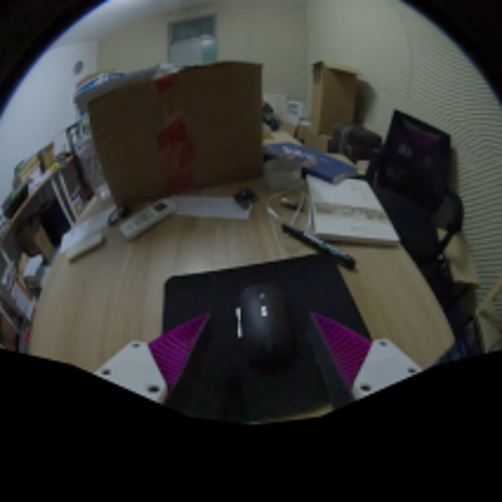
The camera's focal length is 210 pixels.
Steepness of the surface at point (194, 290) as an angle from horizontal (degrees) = 3
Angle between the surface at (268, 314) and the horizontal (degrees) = 3
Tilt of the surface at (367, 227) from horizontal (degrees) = 1
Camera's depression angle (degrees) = 46
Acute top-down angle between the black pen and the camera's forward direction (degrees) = 44
